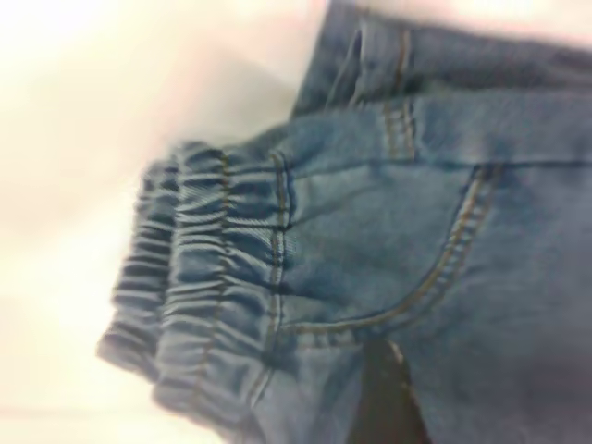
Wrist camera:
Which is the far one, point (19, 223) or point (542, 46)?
point (19, 223)
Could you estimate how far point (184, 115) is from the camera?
roughly 0.266 m
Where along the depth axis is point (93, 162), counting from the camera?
roughly 0.276 m
